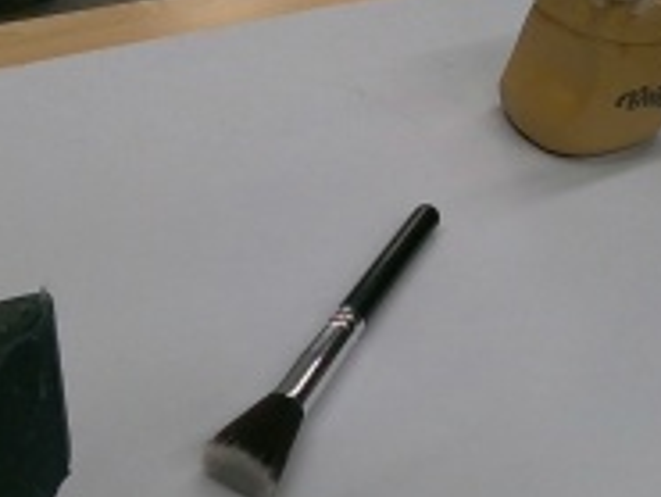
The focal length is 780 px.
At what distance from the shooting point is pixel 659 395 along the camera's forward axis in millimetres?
266

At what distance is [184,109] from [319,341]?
0.17m

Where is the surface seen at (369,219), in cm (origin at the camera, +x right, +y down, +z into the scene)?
(1.6, -1.2, 33.0)

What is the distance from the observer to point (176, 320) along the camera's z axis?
0.28 metres

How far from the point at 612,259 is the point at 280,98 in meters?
0.18

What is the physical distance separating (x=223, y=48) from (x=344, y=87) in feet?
0.25

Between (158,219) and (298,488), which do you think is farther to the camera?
(158,219)

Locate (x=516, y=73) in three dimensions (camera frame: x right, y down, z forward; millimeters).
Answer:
(89, -84, 376)

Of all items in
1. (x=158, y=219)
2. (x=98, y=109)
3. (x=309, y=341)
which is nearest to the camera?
(x=309, y=341)

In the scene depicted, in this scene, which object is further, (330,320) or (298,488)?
(330,320)

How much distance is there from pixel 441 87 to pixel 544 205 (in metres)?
0.10

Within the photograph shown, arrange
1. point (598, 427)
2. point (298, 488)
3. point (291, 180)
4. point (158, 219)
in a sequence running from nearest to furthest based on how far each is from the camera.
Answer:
point (298, 488) → point (598, 427) → point (158, 219) → point (291, 180)

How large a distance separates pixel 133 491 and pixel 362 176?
180 mm

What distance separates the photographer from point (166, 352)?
0.27m

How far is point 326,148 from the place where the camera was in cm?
37.0

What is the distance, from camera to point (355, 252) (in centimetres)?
31.4

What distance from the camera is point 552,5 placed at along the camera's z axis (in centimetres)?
34.7

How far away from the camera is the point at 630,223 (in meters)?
0.34

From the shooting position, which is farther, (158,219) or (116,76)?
(116,76)

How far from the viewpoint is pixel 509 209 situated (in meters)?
0.34

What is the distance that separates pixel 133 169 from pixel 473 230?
0.497ft

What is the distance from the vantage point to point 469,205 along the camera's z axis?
34.2 cm

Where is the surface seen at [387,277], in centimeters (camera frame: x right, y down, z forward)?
(2.1, 1.1, 29.1)
